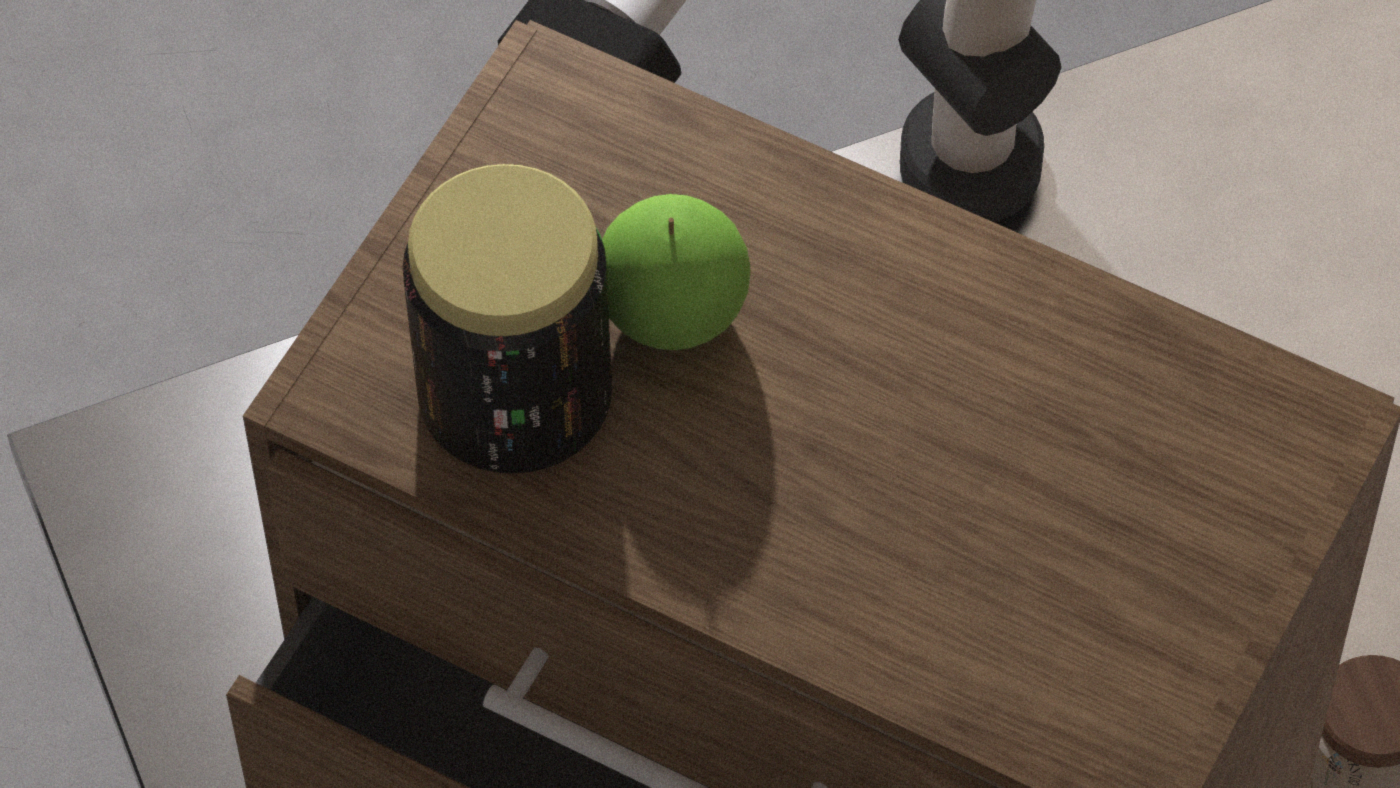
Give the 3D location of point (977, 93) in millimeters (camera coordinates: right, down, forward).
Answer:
(169, -183, 2668)

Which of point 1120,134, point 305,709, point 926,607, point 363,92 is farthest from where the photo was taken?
point 363,92

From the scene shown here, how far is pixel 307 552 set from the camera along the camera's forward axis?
2034mm

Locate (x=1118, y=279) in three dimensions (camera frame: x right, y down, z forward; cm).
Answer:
(19.2, -5.3, 201.5)

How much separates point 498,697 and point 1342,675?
684 millimetres

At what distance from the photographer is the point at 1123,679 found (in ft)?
6.257

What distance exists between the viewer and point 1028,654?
6.279 ft

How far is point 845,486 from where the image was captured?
1959 millimetres

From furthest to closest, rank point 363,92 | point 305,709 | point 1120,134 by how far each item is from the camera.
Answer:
1. point 363,92
2. point 1120,134
3. point 305,709

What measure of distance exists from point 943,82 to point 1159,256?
7.78 inches

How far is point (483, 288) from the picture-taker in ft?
6.109

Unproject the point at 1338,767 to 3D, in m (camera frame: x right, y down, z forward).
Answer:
(0.361, 0.211, 2.479)

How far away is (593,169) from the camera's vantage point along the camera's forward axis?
204.9 centimetres

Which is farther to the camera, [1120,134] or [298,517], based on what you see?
[1120,134]

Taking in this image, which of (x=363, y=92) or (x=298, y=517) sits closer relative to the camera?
(x=298, y=517)

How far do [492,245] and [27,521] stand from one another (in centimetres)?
182.4

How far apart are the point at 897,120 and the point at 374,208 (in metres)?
0.463

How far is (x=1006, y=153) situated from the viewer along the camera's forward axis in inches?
109.03

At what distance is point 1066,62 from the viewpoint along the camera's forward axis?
3.863 meters

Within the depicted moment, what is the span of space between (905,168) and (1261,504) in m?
0.866

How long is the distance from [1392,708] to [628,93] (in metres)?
0.667

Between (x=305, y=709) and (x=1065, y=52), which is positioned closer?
(x=305, y=709)

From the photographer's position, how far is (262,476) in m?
2.021
